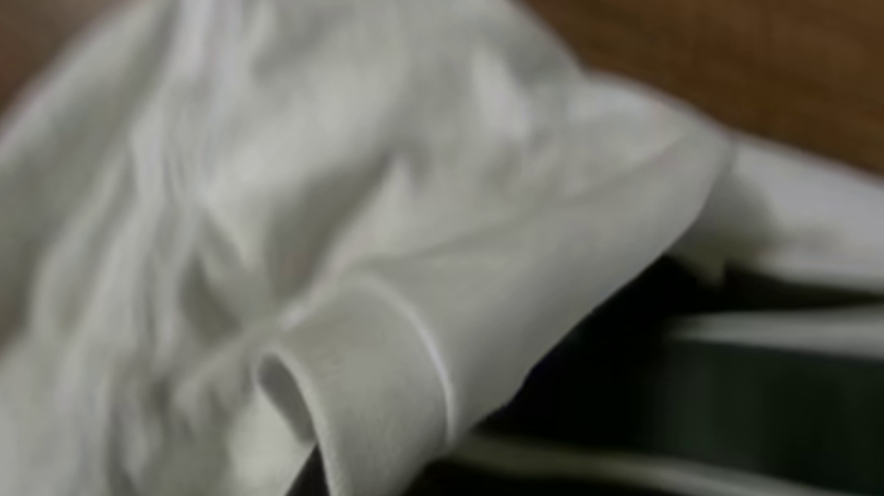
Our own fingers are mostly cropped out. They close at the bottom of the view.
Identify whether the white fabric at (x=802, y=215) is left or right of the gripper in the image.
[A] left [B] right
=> B
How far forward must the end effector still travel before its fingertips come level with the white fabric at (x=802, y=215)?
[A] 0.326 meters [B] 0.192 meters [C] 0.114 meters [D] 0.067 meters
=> D
